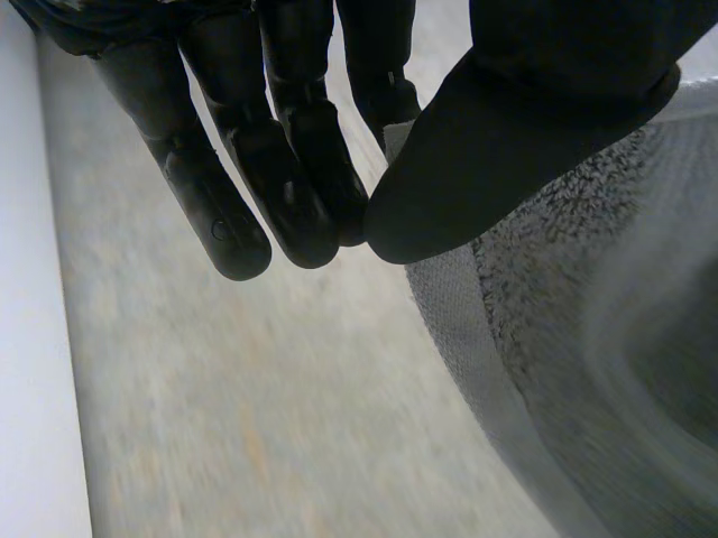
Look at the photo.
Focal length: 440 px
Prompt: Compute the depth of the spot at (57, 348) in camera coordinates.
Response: 64.7 cm

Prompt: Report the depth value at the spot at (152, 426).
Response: 60.9 cm

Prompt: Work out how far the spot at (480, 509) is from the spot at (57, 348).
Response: 62.7 cm

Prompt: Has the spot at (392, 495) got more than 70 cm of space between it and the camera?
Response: No

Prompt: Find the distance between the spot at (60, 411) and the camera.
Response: 59.0 cm

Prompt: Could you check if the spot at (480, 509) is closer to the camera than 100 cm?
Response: Yes

